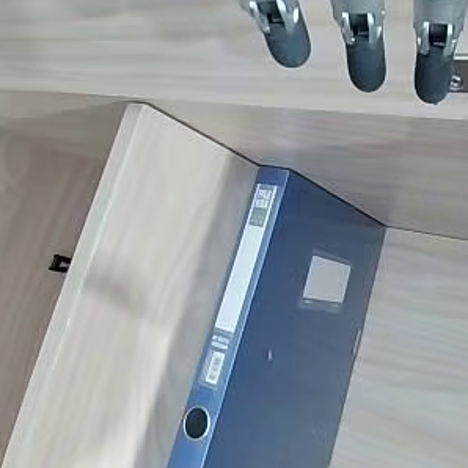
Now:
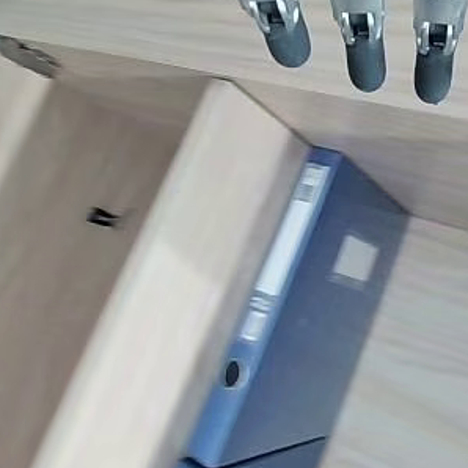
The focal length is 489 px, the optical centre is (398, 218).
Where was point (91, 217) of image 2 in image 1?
[53, 265]
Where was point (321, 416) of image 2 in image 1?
[308, 452]
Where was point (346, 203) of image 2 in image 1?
[305, 222]
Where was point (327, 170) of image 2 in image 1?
[276, 189]
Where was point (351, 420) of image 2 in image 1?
[345, 452]
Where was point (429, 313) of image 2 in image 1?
[416, 327]
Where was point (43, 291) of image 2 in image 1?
[8, 349]
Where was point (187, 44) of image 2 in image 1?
[90, 67]
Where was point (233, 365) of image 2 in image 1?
[198, 413]
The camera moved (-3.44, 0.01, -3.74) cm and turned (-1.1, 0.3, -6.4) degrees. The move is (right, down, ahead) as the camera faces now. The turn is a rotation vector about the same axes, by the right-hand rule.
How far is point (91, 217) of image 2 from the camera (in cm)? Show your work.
Match in image 1: (53, 265)
Lens distortion: small
With the camera's turn undone = (53, 265) rotated by (1.1, -0.3, 6.4) degrees = (47, 217)
Parallax in x = 47 - 91 = -44 px
Pixels from centre = 47 - 398 = -351 px
Depth = (focal length * move right - pixels from centre * move ahead) / parallax = (489 * (-3.44) - (-351) * (-3.74)) / (-44) = (-1682.16 - 1312.74) / (-44) = -2994.9 / (-44) = 68.1 cm
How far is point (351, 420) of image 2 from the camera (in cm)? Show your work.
Match in image 1: (345, 452)
Lens distortion: small
With the camera's turn undone = (345, 452) rotated by (1.1, -0.3, 6.4) degrees = (318, 433)
Parallax in x = 318 - 351 = -33 px
Pixels from centre = 318 - 398 = -80 px
Depth = (focal length * move right - pixels from centre * move ahead) / parallax = (489 * (-3.44) - (-80) * (-3.74)) / (-33) = (-1682.16 - 299.2) / (-33) = -1981.36 / (-33) = 60.0 cm
